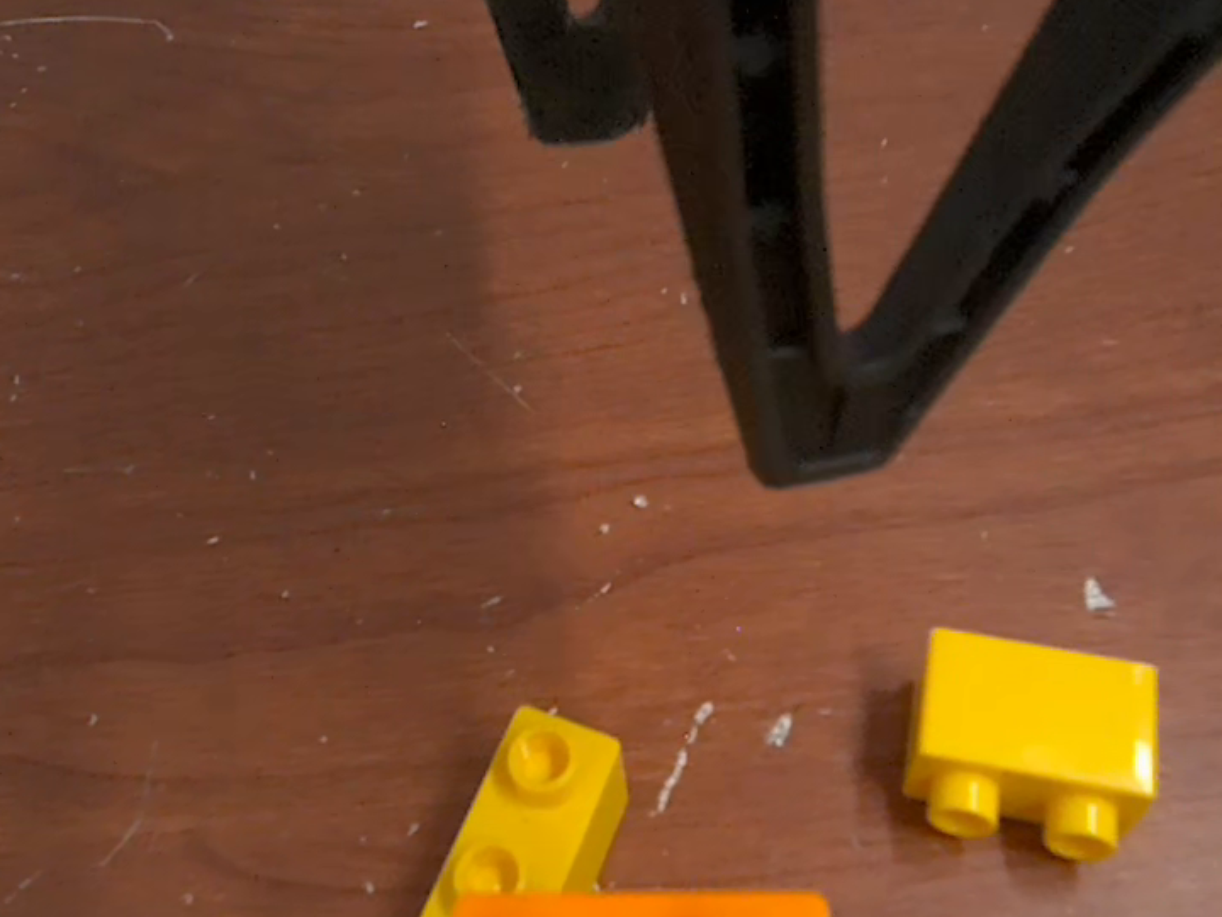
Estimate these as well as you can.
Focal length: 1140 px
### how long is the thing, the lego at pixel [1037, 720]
About 0.032m.

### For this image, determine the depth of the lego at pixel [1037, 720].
About 0.155m.

